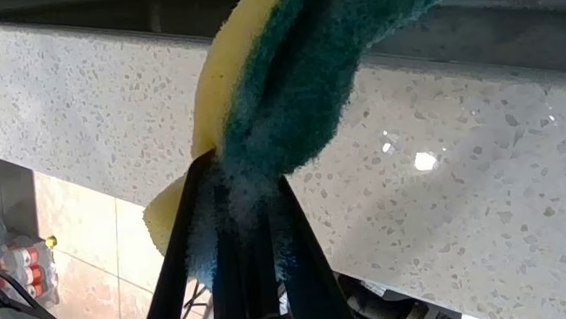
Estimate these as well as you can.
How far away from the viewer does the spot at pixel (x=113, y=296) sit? Approx. 169.9 cm
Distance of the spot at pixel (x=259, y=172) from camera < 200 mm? Yes
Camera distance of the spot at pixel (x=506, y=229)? Approx. 23.5 cm
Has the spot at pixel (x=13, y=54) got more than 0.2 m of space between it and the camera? Yes
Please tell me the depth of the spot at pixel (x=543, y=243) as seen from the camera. Approx. 22.9 cm
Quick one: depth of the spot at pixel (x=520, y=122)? Approx. 22.5 cm
